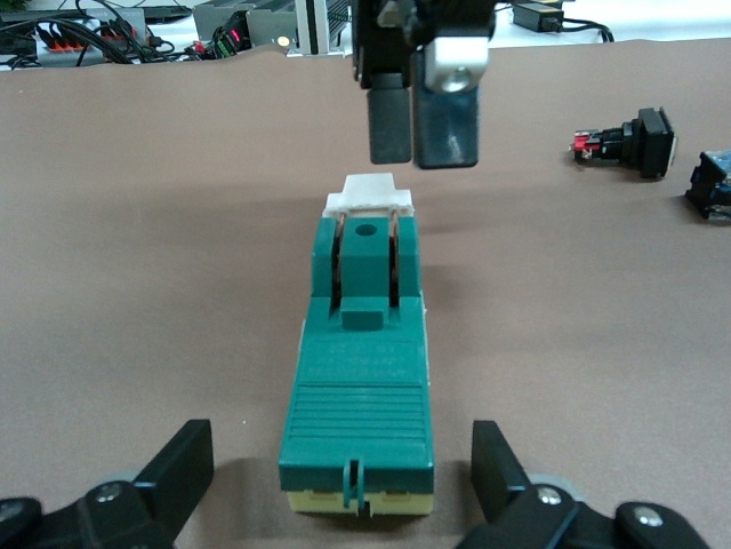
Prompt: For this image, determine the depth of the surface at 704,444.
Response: 15.2 centimetres

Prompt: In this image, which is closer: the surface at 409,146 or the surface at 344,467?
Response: The surface at 344,467

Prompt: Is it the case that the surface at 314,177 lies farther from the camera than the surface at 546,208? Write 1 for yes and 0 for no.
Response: 1

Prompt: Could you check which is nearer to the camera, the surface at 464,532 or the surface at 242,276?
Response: The surface at 464,532

